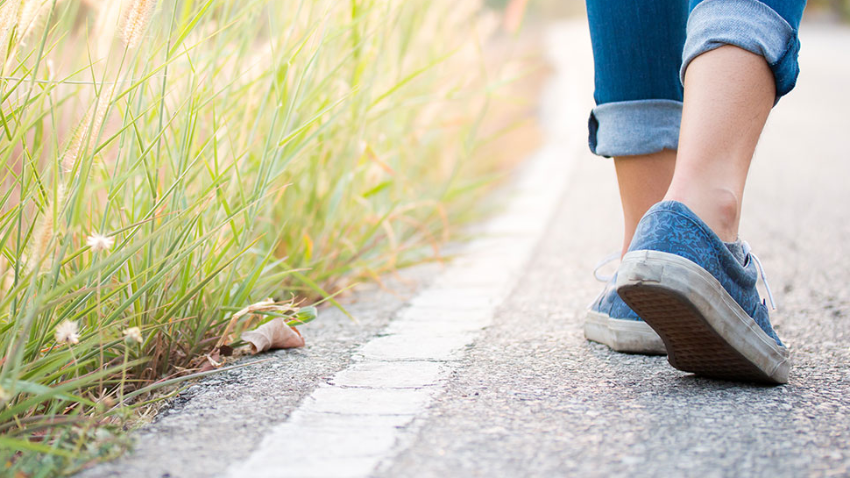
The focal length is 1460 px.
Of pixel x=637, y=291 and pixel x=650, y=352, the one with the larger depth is pixel x=650, y=352.
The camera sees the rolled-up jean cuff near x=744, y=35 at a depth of 1.34 metres.
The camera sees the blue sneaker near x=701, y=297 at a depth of 1.30 metres.
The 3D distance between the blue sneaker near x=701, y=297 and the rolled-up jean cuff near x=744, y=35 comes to 0.24 metres.
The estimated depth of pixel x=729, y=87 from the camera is 1.34 metres.
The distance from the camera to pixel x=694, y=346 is 1.35 metres.
